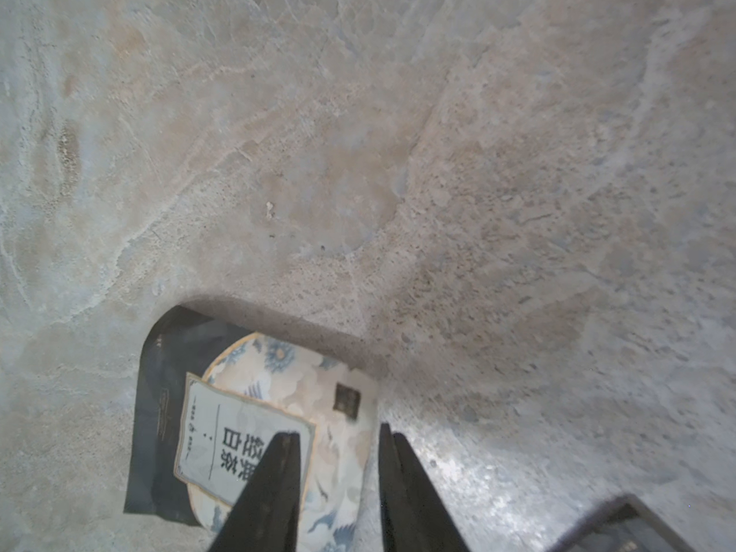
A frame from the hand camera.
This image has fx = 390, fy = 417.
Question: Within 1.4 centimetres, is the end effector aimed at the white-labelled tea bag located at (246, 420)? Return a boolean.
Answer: False

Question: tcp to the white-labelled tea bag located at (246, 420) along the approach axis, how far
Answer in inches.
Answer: 0.8 inches.

